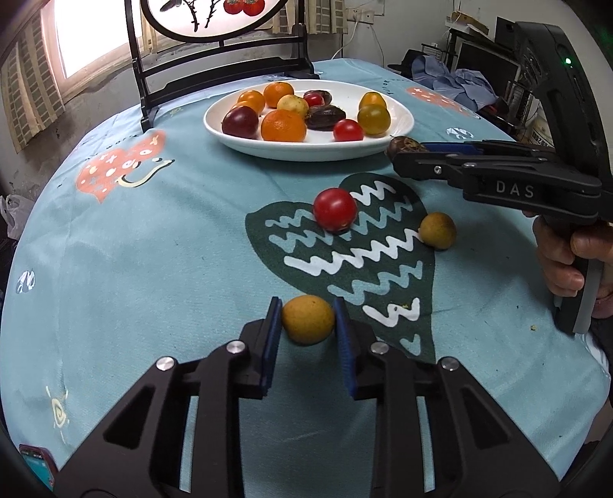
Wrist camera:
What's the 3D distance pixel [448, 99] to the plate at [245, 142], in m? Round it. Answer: approx. 0.51 m
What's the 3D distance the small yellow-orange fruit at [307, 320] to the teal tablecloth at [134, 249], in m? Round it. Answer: approx. 0.15 m
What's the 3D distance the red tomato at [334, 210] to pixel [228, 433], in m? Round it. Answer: approx. 0.14 m
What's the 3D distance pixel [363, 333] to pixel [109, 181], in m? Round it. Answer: approx. 0.32 m
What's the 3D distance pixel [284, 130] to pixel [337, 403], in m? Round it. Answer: approx. 0.21 m
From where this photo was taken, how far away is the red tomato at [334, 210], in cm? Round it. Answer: approx. 15 cm
